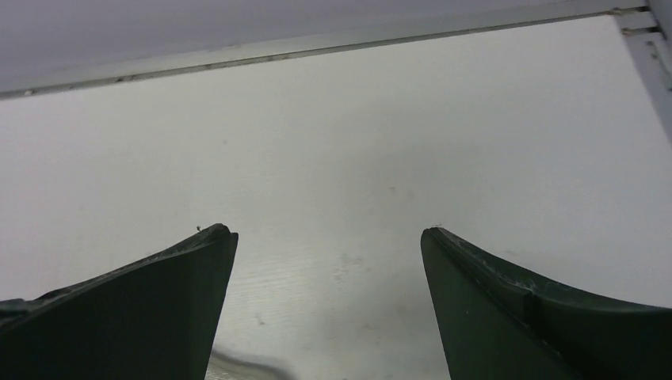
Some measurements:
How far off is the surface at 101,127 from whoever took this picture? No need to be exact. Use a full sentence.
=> Seen from the camera, the surface at 101,127 lies at a depth of 38 centimetres.
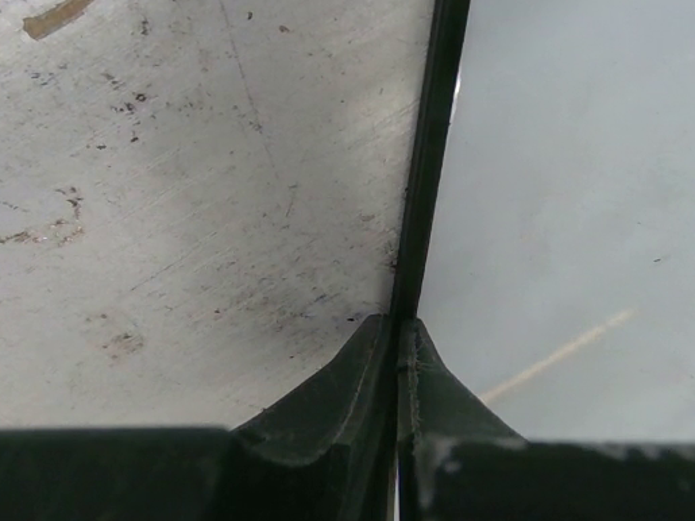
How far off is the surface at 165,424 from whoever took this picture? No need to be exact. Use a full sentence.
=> Seen from the camera, the surface at 165,424 lies at a depth of 16 centimetres.
